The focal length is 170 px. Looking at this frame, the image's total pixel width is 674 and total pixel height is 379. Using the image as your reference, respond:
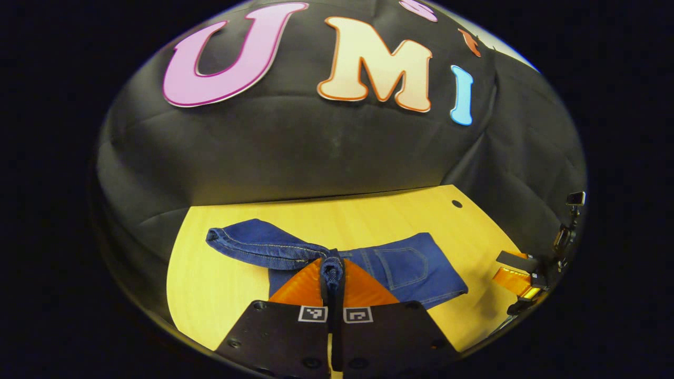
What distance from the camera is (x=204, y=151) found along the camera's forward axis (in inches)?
11.02

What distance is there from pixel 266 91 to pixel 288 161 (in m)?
0.198

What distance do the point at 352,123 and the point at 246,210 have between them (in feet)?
1.333

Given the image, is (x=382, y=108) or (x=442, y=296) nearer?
(x=442, y=296)

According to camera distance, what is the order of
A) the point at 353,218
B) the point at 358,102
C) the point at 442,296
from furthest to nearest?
the point at 353,218 → the point at 358,102 → the point at 442,296

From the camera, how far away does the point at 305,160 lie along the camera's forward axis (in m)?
0.403

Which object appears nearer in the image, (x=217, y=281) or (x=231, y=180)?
(x=217, y=281)

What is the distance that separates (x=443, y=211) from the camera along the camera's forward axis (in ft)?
1.741

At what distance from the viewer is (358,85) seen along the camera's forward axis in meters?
0.303

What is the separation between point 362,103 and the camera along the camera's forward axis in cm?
33.9

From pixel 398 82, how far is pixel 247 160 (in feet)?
1.416

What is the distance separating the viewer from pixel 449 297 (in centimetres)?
23.1

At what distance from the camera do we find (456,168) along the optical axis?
0.641 m

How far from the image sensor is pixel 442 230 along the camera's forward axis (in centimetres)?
44.8

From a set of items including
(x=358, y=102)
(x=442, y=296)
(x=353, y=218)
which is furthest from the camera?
(x=353, y=218)

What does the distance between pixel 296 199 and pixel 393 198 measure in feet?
1.103

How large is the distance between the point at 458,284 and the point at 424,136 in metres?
0.495

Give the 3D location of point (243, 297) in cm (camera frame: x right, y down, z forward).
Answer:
(-18.0, 23.0, 23.0)

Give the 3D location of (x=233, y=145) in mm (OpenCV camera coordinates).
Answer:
(-224, -116, 302)

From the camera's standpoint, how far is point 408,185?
604 mm

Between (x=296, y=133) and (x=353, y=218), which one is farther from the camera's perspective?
(x=353, y=218)

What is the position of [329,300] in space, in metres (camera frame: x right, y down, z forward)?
(-0.004, 0.069, 0.077)

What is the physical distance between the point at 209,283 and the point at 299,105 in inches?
18.53
